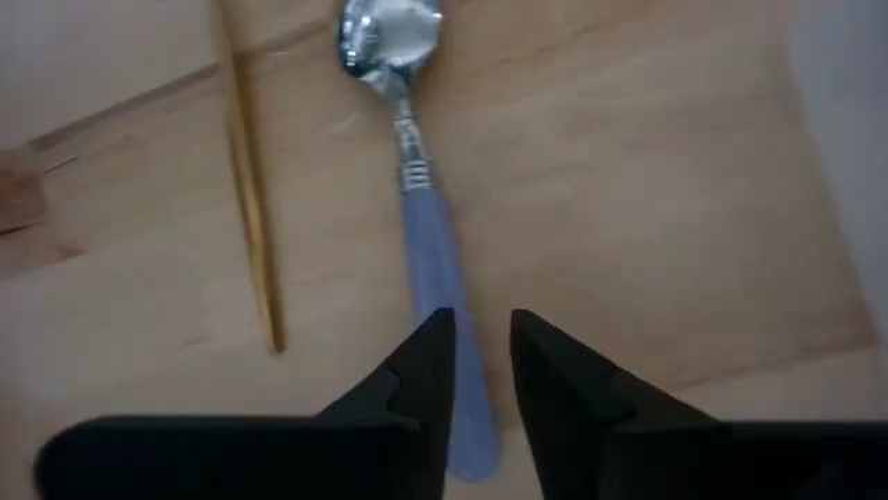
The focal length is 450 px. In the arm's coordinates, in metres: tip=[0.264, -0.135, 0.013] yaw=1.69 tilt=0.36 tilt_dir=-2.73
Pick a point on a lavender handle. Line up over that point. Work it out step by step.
Lavender handle: pixel (436, 277)
Spot straight below the gripper: (490, 317)
Error right in the picture ≈ -0.016 m
Error up in the picture ≈ 0.012 m
Picture right, in the arm's axes = (cos(yaw), sin(yaw)) = (cos(1.69), sin(1.69)) = (-0.119, 0.993)
Picture up, in the arm's axes = (-sin(yaw), cos(yaw)) = (-0.993, -0.119)
Move = error right × picture right + error up × picture up = -0.016 × (-0.119, 0.993) + 0.012 × (-0.993, -0.119) = (-0.010, -0.017) m
New position = tip + move = (0.264, -0.135) + (-0.010, -0.017) = (0.254, -0.152) m
Distance to move = √((-0.010)² + (-0.017)²) = 0.01972 m
Lined up already (within 0.02 m)? 0.01972 < 0.02, so yes
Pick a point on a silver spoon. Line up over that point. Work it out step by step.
Silver spoon: pixel (390, 28)
Spot straight below the gripper: (490, 317)
Error right in the picture ≈ -0.030 m
Error up in the picture ≈ 0.087 m
Picture right, in the arm's axes = (cos(yaw), sin(yaw)) = (cos(1.69), sin(1.69)) = (-0.119, 0.993)
Picture up, in the arm's axes = (-sin(yaw), cos(yaw)) = (-0.993, -0.119)
Move = error right × picture right + error up × picture up = -0.030 × (-0.119, 0.993) + 0.087 × (-0.993, -0.119) = (-0.083, -0.040) m
New position = tip + move = (0.264, -0.135) + (-0.083, -0.040) = (0.181, -0.175) m
Distance to move = √((-0.083)² + (-0.040)²) = 0.092 m
Lined up already (within 0.02 m)? 0.092 ≥ 0.02, so no
